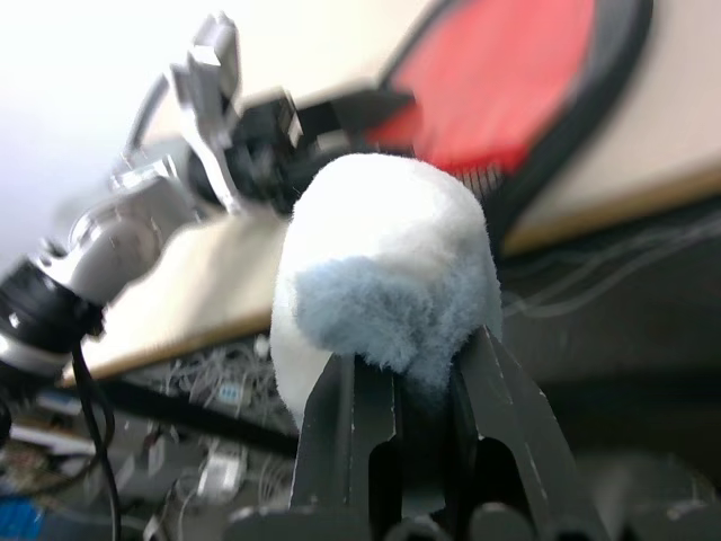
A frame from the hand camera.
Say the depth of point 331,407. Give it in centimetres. Roughly 6.3 centimetres.
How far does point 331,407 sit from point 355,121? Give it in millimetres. Roughly 244 millimetres.
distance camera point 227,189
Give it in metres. Roughly 0.250 metres.
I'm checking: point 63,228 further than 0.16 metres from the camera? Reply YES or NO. YES.
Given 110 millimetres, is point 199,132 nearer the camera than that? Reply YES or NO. NO.
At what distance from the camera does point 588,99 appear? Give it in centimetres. Roughly 21.1 centimetres.
